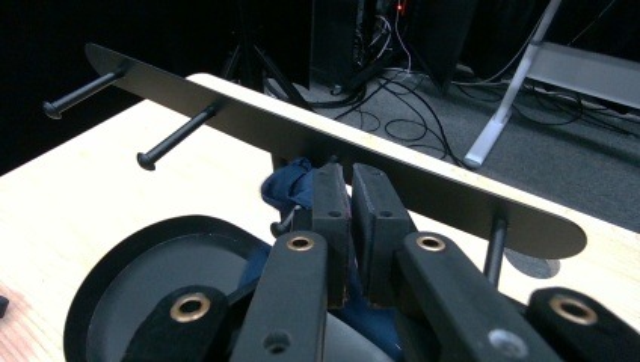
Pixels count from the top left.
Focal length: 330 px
the tray at pixel (150, 263) compared to pixel (280, 46), nearer ... The tray at pixel (150, 263).
pixel (464, 159) range from camera ... 4.4 feet.
pixel (239, 103)–the bar at pixel (302, 128) distance ... 0.1 feet.
estimated depth of the bar at pixel (302, 128) ... 0.4 feet.
